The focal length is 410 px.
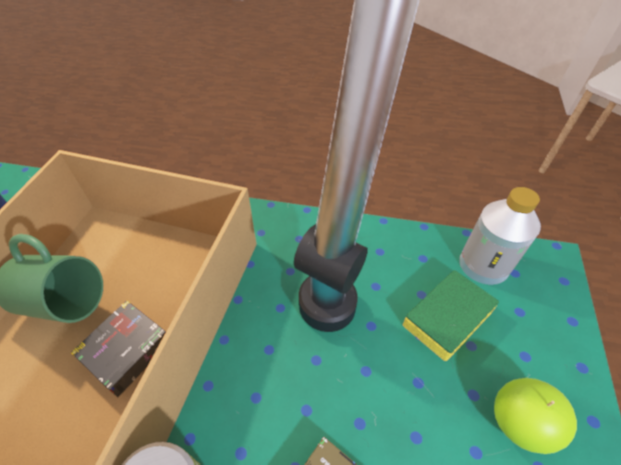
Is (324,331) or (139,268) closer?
(324,331)

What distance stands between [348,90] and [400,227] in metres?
0.347

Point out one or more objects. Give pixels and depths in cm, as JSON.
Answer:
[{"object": "bottle", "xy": [501, 237], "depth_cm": 50.3}, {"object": "sponge", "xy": [450, 314], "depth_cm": 51.3}, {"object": "mug", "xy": [62, 286], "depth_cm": 53.9}]

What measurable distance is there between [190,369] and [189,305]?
0.092 m

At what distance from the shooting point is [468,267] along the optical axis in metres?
0.574

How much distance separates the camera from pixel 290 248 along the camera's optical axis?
60.9 cm

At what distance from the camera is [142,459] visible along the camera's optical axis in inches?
13.09

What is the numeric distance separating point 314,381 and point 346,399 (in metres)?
0.041

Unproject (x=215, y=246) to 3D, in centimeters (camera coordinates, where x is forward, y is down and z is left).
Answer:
(46.0, 1.6, 10.9)

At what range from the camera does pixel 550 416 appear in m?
0.409

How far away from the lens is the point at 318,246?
431mm

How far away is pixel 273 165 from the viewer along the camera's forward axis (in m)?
2.092

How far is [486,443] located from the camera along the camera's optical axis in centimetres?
45.1

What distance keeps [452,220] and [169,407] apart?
1.646 meters

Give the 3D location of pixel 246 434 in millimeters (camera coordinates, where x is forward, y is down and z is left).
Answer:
(448, 224, 72)

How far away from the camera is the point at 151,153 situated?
215.7 cm
